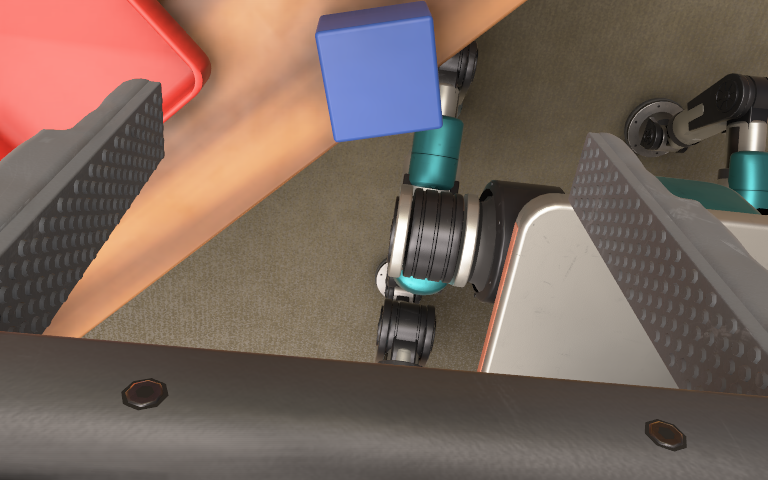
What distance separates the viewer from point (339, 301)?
1.279 m

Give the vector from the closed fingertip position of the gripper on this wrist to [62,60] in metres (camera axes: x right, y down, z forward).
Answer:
(-0.148, -0.054, 0.105)

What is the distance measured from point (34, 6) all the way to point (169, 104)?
0.231ft

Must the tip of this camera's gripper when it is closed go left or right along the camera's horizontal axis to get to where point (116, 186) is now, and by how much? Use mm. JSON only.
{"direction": "left", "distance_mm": 63}

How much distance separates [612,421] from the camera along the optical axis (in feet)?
0.253

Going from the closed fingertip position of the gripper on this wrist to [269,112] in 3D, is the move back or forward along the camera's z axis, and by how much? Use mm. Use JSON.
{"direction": "forward", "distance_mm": 124}

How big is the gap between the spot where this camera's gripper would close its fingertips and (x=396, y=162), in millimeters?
938

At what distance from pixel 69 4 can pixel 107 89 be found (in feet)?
0.132

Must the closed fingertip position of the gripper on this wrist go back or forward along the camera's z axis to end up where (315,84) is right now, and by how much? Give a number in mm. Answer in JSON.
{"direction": "forward", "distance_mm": 117}

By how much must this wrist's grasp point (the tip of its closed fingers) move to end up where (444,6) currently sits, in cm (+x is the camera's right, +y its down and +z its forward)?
(3.1, -7.8, 10.1)

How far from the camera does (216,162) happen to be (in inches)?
13.47

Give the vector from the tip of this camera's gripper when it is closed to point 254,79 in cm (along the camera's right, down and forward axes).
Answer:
(-6.0, -4.8, 11.5)

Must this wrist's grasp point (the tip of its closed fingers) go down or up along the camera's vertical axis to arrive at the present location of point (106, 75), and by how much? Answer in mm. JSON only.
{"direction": "up", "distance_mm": 48}

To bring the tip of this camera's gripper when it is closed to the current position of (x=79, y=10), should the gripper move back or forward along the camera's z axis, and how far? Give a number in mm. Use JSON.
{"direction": "forward", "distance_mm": 94}

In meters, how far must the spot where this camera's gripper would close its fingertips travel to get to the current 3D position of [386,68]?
0.089

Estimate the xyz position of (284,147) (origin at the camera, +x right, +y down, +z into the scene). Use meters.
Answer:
(-0.051, -0.047, 0.339)

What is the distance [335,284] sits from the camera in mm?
1259

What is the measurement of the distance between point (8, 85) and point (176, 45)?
0.310ft

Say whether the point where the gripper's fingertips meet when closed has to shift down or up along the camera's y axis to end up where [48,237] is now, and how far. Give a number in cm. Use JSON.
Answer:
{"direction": "down", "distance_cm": 2.9}

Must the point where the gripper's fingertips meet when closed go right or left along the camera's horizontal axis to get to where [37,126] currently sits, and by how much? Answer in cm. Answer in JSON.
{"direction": "left", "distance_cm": 16.8}
